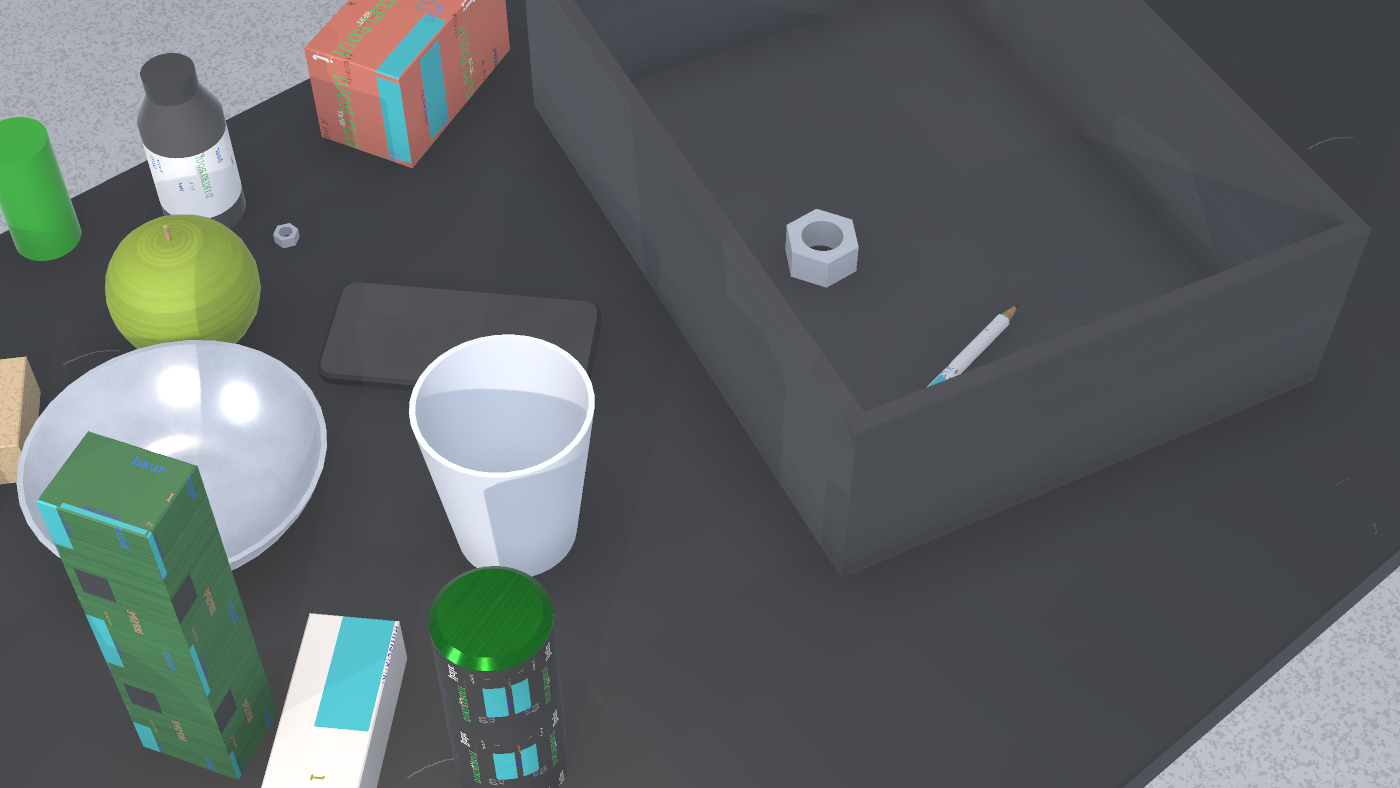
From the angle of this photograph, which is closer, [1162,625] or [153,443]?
[1162,625]

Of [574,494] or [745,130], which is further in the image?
[745,130]

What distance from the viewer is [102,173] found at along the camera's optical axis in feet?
7.951

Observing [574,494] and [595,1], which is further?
[595,1]

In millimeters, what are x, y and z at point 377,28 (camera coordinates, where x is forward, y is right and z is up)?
(1155, -193, 218)

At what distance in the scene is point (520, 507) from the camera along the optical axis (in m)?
0.929

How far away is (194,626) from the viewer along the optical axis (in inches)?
32.48

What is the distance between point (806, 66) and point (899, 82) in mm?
61

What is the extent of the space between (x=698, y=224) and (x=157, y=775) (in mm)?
382

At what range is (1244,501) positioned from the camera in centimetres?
102.3

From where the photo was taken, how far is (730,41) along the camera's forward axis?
1245 millimetres

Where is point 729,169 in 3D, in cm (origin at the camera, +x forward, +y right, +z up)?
(117.8, 1.8, 13.7)

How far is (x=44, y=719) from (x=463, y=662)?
0.260 meters

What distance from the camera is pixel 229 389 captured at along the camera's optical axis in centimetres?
103.9

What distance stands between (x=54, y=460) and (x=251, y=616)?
0.445 ft

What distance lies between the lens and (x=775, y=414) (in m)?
0.997

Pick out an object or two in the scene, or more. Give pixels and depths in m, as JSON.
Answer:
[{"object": "cylinder", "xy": [35, 192], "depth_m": 1.093}, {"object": "bottle", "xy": [188, 143], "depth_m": 1.088}]

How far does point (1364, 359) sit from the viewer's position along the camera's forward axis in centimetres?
108.6
